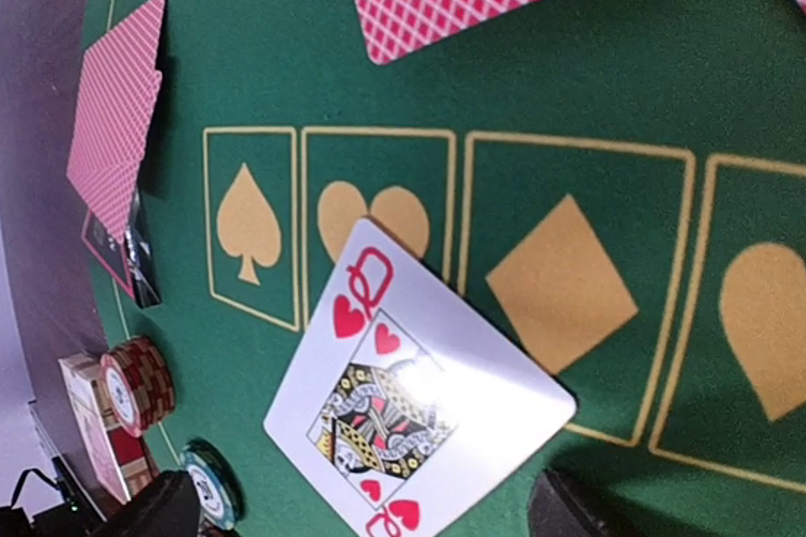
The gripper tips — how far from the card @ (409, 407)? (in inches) 1.1
